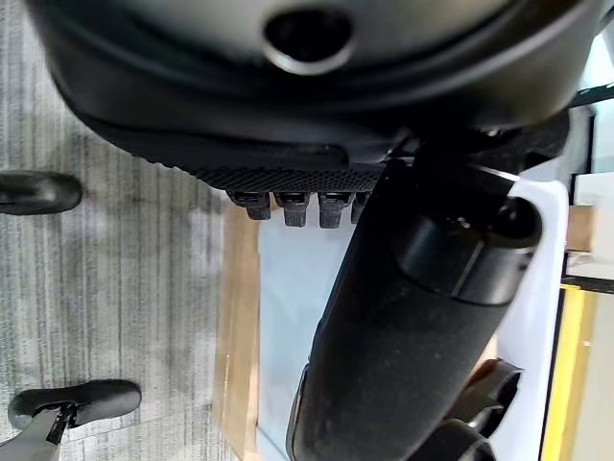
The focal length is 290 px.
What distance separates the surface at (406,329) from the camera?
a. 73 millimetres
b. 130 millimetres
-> a. 73 millimetres
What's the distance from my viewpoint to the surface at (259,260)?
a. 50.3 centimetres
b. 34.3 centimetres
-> a. 50.3 centimetres
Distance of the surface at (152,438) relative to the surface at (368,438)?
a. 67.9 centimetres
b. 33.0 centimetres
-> a. 67.9 centimetres
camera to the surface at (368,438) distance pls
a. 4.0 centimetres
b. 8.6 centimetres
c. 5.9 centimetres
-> b. 8.6 centimetres
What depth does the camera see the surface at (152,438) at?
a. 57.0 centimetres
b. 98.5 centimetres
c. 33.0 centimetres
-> a. 57.0 centimetres
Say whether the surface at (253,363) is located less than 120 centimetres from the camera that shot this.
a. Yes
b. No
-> a. Yes
